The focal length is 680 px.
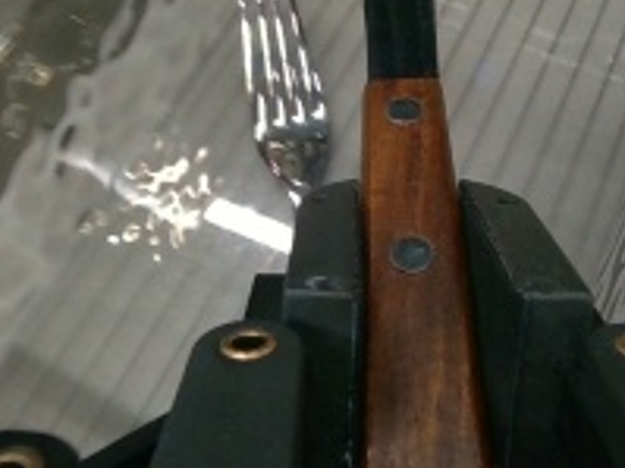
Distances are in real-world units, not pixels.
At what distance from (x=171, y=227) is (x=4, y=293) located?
0.166 ft

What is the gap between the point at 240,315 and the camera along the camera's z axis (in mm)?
204

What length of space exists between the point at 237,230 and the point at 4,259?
6.6 cm

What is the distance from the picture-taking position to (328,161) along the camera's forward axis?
219 mm

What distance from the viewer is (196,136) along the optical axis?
22.7cm

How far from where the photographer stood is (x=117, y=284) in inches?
8.32

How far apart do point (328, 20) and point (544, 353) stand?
195 mm

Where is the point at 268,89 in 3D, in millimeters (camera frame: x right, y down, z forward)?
(-15, -50, 231)

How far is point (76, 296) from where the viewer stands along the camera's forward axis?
0.693 ft

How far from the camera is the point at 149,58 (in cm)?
21.3

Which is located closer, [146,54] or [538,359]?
[538,359]

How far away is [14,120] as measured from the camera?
6.82 inches

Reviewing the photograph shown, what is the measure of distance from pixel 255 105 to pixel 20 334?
102mm

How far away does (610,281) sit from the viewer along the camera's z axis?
18.5 cm

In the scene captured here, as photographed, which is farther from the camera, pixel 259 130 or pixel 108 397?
pixel 259 130

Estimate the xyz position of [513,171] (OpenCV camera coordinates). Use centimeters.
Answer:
(6.4, -2.0, 21.3)

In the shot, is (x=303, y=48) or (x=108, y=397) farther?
(x=303, y=48)

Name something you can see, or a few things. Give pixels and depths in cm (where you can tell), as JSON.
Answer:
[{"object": "knife", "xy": [413, 124]}, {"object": "silver fork", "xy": [284, 108], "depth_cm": 22.8}]
